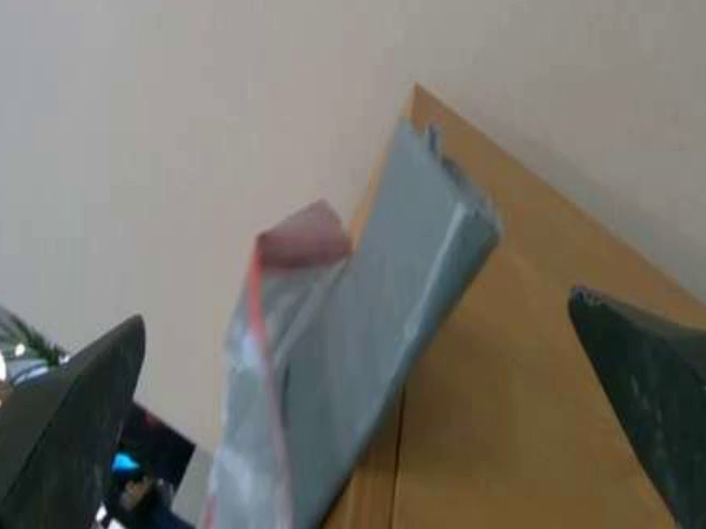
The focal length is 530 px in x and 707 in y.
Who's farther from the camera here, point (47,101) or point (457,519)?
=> point (47,101)
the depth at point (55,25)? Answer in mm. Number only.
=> 450
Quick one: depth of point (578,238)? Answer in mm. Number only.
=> 395
